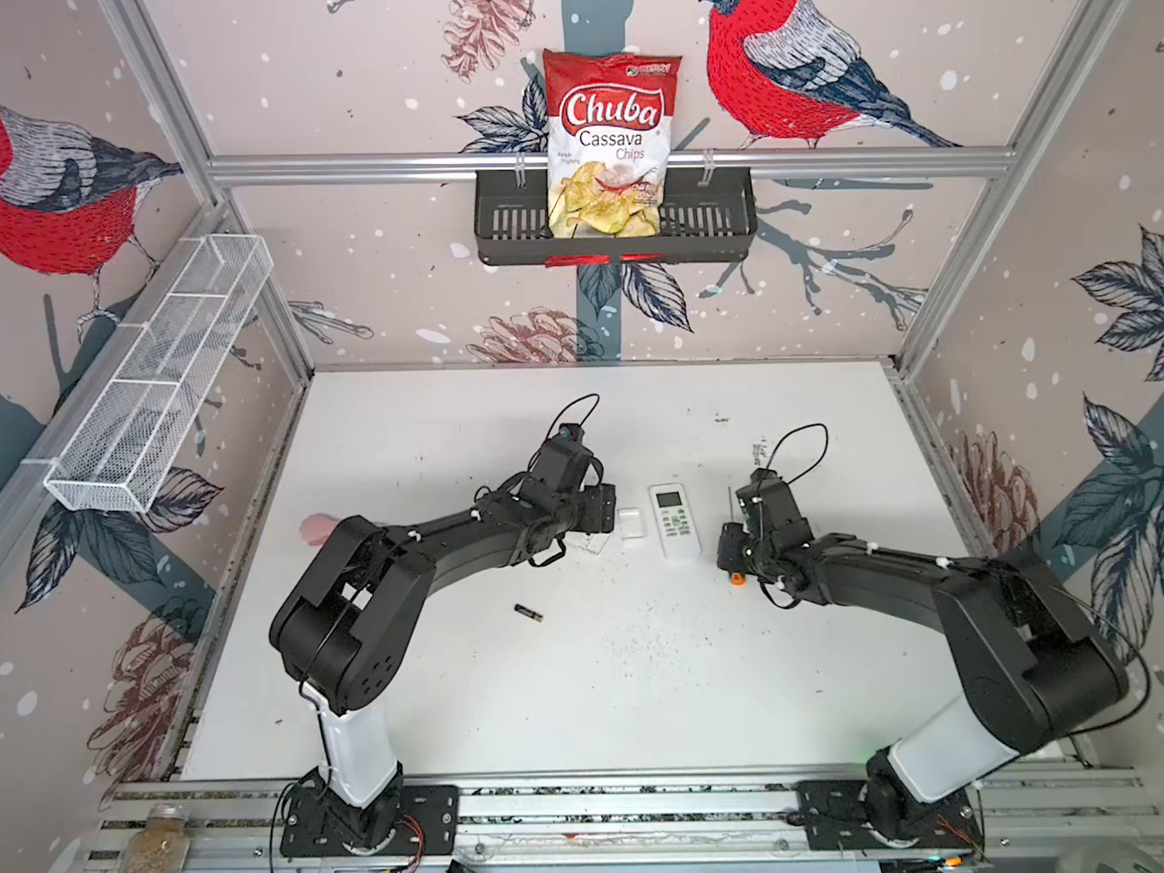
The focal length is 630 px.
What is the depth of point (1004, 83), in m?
0.885
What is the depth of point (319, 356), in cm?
126.0
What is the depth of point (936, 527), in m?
1.026
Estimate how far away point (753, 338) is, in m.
1.227
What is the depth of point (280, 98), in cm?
89.8
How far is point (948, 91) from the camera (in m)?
0.895
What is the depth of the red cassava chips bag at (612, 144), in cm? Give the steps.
Endpoints: (549, 144), (674, 144)
Real size ≈ 17.2 cm
Size in the image = 674 - 549 = 125 px
Depth = focal length × real size / size in the image = 630 × 17.2 / 125 = 86.7 cm
